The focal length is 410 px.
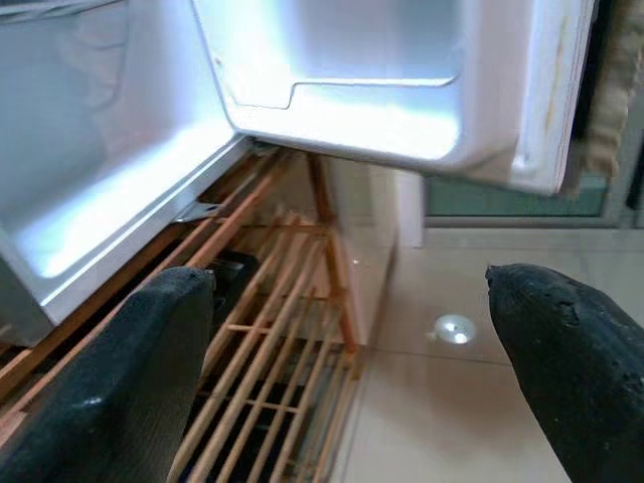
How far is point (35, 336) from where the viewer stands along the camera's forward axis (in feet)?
0.955

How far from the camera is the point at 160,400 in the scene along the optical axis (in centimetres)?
7.0

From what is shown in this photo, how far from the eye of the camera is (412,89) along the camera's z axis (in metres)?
0.316

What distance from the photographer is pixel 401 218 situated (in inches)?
47.41

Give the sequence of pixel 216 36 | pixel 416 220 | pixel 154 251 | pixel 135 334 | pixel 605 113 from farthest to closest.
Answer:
pixel 416 220, pixel 216 36, pixel 154 251, pixel 605 113, pixel 135 334

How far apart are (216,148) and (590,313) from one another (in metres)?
0.445

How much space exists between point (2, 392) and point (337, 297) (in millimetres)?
603

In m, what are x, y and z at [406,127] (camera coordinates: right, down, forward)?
(0.068, -0.090, 0.334)

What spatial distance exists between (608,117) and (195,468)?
0.490 m

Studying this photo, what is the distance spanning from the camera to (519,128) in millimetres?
289

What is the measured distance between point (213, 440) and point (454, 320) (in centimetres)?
74.3

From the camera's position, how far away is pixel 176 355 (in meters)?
0.076

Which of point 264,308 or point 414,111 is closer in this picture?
point 414,111

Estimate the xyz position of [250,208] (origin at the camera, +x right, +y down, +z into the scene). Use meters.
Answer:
(-0.084, -0.032, 0.473)

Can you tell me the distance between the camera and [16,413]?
275 millimetres

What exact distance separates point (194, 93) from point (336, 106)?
190mm

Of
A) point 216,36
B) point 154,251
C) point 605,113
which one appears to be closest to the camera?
point 605,113

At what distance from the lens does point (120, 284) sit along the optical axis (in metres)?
0.353

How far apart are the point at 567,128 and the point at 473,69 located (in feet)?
0.246

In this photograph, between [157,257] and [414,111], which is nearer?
[414,111]

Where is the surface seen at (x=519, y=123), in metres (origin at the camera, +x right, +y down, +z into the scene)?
(0.139, -0.080, 0.287)

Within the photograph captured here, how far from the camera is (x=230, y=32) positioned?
44.5 centimetres

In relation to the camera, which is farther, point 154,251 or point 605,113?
point 154,251
